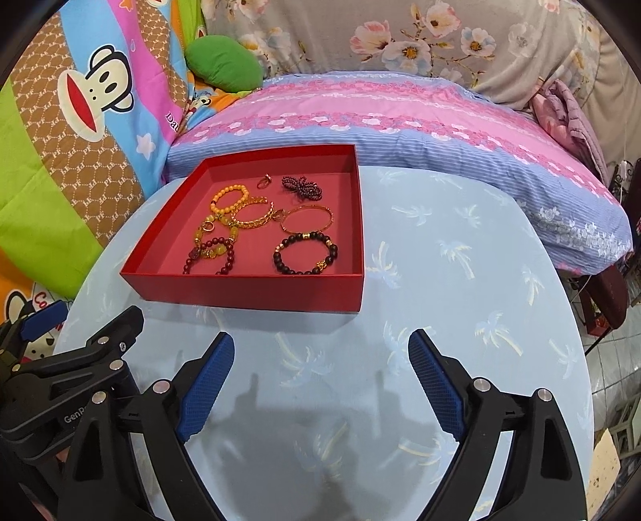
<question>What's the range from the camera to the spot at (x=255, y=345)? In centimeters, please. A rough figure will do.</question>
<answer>19 cm</answer>
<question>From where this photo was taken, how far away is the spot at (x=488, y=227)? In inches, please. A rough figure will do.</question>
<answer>10 in</answer>
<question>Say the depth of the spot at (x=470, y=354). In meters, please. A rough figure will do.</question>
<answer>0.17 m</answer>
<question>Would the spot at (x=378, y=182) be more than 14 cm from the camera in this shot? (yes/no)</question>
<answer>Yes</answer>
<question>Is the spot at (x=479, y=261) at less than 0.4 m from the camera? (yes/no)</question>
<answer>Yes</answer>
